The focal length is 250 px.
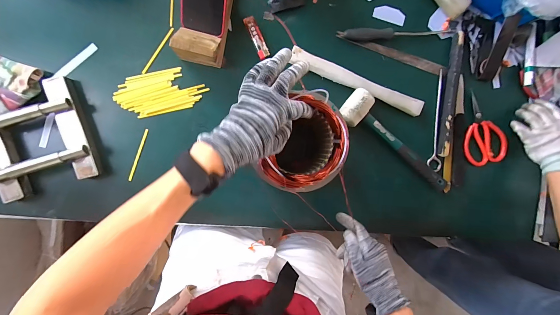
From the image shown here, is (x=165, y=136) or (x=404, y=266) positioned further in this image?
(x=404, y=266)

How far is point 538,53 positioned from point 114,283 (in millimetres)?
821

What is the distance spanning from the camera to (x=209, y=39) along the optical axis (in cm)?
47.4

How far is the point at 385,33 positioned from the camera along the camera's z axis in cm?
51.4

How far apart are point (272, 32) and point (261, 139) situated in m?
0.32

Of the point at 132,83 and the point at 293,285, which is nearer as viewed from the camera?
the point at 293,285

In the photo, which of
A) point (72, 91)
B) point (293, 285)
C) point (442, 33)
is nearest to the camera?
point (293, 285)

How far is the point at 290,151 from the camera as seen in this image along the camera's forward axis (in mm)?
546

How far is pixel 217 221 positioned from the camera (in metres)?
0.57

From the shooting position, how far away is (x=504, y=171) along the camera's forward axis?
0.57 meters

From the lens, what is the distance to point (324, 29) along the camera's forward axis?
53.3 cm

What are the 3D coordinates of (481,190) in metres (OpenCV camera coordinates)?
(0.493, 0.080, 0.624)

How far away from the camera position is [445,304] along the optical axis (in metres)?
1.28

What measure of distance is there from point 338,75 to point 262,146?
11.61 inches

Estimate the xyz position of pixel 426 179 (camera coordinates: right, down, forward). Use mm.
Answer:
(306, 45, 534)

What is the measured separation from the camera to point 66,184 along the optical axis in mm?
501

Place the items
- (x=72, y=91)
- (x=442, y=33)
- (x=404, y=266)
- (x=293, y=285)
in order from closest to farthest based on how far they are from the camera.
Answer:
(x=293, y=285) < (x=72, y=91) < (x=442, y=33) < (x=404, y=266)

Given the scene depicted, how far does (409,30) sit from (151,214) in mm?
592

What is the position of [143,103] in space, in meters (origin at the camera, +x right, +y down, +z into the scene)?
(-0.272, -0.107, 0.508)

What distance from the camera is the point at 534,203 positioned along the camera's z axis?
558 millimetres

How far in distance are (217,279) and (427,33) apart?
614mm

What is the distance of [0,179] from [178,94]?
13.54 inches

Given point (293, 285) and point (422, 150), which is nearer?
point (293, 285)
